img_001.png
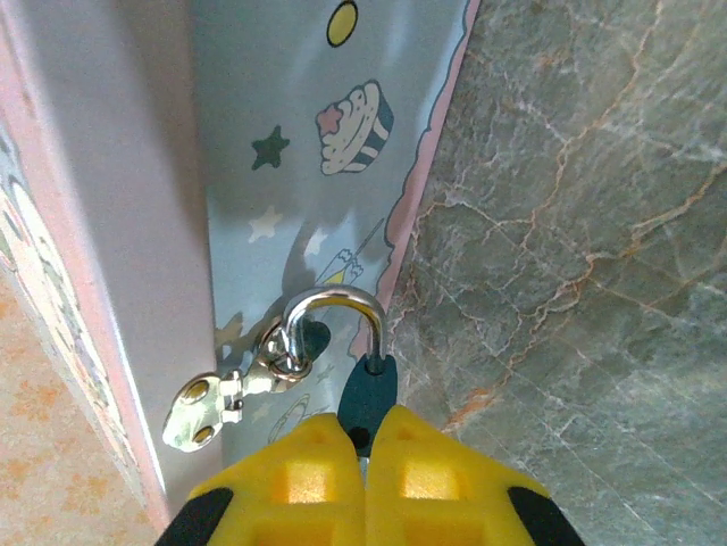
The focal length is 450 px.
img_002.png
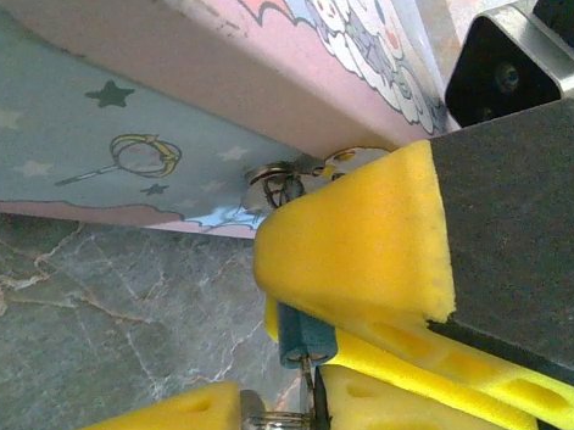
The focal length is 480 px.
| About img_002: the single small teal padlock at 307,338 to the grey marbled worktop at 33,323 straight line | 7.1 cm |
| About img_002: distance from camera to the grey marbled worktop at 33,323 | 11.6 cm |
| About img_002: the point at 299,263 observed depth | 8.7 cm |
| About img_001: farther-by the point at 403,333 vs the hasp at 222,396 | 5.2 cm |
